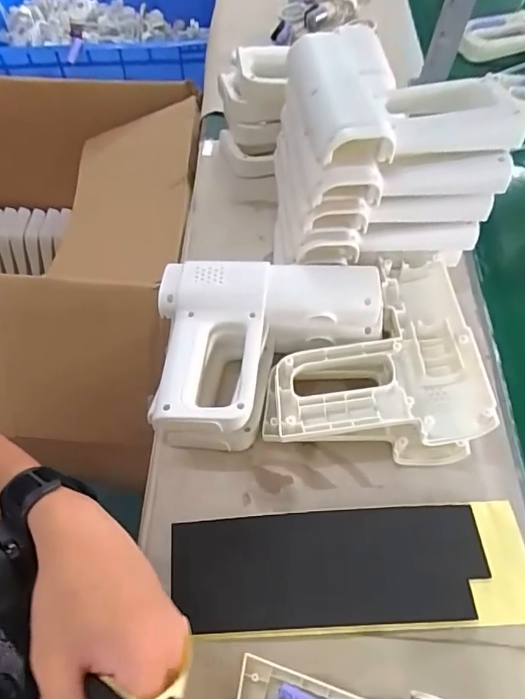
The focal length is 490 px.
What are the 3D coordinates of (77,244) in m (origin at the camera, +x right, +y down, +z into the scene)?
(-0.423, -0.234, 1.091)

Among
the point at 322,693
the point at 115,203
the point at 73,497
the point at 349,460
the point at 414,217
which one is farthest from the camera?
the point at 115,203

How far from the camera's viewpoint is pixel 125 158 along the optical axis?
3.084 feet

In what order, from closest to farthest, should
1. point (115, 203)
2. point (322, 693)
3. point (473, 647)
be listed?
point (322, 693) < point (473, 647) < point (115, 203)

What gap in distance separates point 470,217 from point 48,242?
0.853 meters

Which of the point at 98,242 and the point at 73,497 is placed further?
the point at 98,242

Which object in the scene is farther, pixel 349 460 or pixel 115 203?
pixel 115 203

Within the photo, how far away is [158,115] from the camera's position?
0.867 metres

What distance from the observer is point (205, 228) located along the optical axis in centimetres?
65.9

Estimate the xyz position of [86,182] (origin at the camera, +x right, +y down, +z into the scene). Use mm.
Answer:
(-361, -332, 992)

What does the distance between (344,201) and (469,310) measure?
0.196m

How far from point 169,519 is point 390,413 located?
0.221m

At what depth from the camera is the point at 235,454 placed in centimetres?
46.5

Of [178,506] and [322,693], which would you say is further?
[178,506]

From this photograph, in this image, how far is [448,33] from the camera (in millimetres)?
736

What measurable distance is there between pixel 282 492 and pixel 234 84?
51.3 cm

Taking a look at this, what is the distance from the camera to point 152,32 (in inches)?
44.48

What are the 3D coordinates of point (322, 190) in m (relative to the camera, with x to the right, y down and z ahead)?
(0.051, -0.142, 0.474)

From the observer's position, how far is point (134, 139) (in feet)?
2.975

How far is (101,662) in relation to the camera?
213 millimetres

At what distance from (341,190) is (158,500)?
334 millimetres

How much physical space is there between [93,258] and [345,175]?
2.616ft

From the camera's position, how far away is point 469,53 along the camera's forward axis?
0.909 meters
